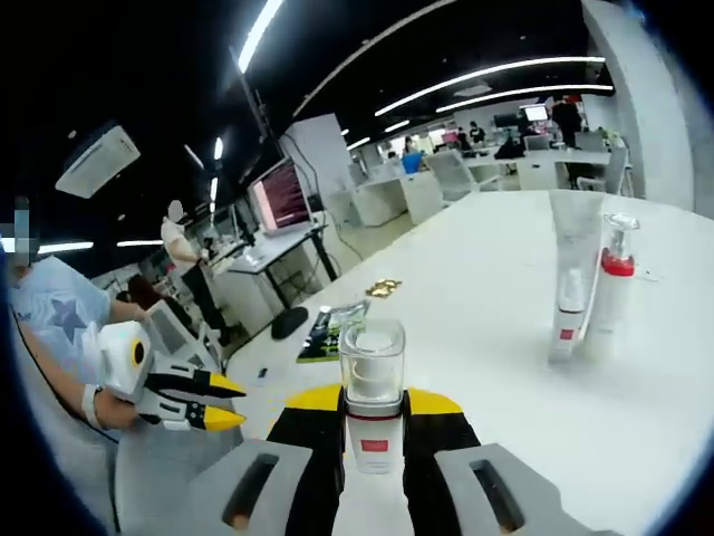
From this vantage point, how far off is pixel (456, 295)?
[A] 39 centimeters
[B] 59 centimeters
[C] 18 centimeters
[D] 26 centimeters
[A] 39 centimeters
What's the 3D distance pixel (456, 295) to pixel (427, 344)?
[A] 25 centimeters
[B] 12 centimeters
[B] 12 centimeters
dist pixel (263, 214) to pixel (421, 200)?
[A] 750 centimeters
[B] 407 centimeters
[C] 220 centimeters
[C] 220 centimeters
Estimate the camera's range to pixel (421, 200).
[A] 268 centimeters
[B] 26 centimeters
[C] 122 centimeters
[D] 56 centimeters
[A] 268 centimeters
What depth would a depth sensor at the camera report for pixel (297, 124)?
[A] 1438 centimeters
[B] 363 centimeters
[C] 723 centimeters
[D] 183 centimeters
[B] 363 centimeters
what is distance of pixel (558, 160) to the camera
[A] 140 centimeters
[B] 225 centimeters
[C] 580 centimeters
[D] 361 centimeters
[A] 140 centimeters
